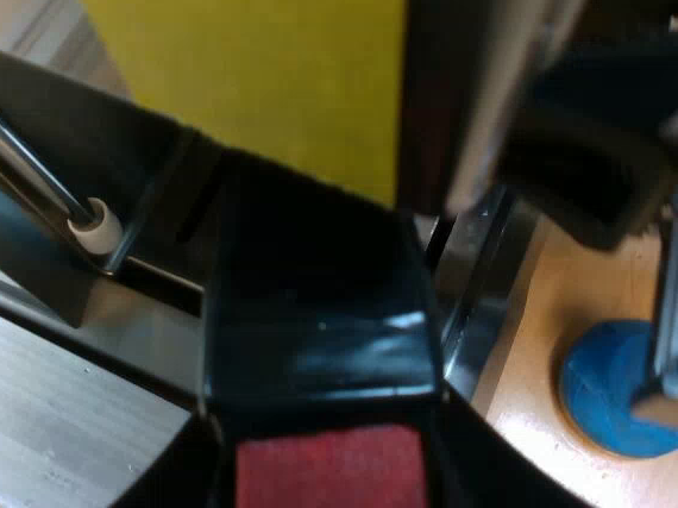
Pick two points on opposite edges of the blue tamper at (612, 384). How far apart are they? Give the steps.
Physical size ≈ 4.8 cm
Edges: (598, 324), (630, 456)
Size in the image = √((630 − 598)² + (456 − 324)²) = 136 px
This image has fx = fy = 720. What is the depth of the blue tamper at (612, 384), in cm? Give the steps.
Depth = focal length × physical size / size in the image = 720 × 4.8 / 136 = 25.4 cm
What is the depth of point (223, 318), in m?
0.084
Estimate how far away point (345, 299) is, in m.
0.086
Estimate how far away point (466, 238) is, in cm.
24.5
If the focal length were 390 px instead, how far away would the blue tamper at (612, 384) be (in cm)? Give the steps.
Depth = focal length × physical size / size in the image = 390 × 4.8 / 136 = 13.8 cm
